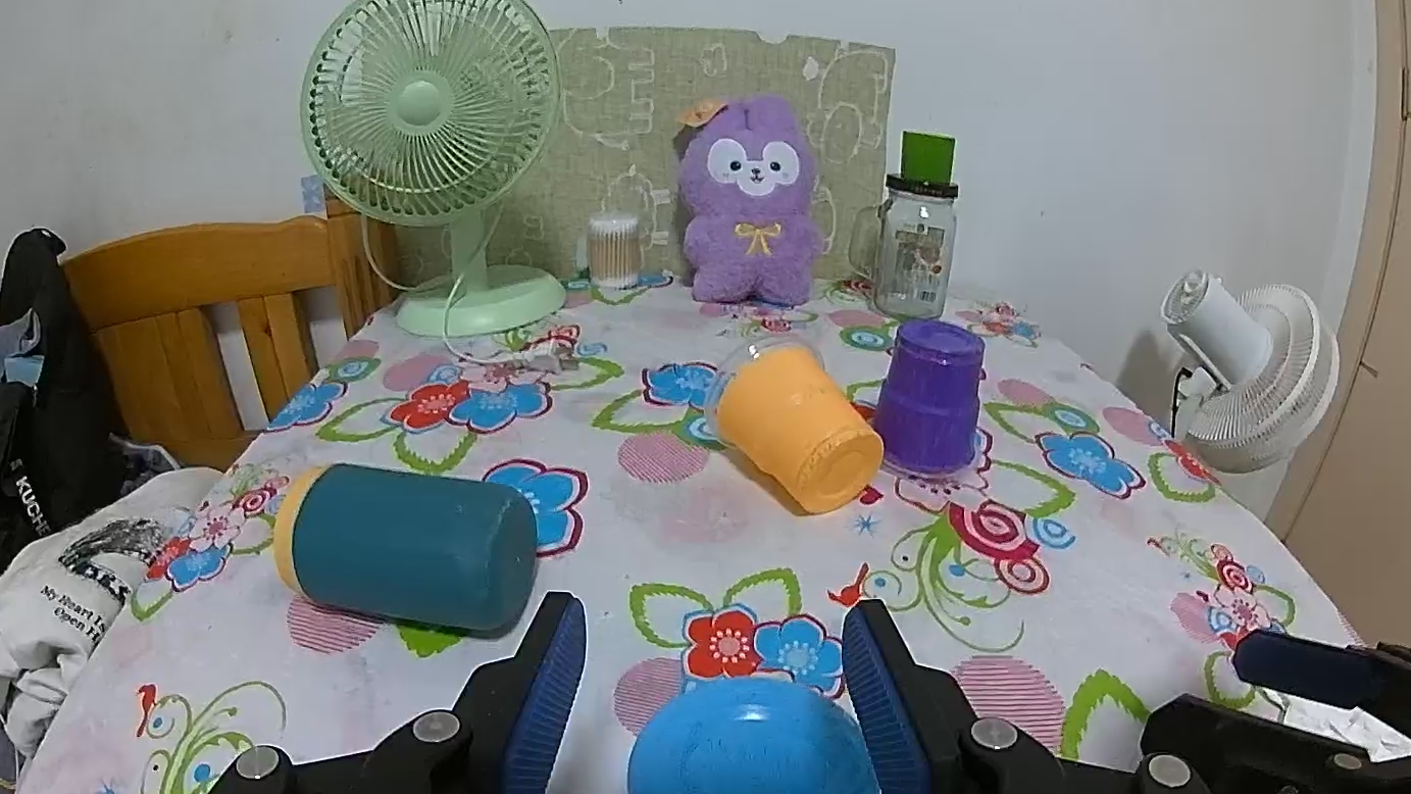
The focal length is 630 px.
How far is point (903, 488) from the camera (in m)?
0.348
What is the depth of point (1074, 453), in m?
0.387
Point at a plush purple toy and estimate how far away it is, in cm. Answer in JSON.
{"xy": [749, 207], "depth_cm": 57.3}
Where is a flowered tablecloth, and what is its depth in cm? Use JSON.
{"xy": [1009, 549], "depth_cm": 29.9}
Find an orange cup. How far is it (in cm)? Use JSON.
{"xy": [801, 430], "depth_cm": 30.8}
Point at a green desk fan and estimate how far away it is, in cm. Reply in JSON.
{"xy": [436, 141], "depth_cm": 41.1}
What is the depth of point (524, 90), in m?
0.424
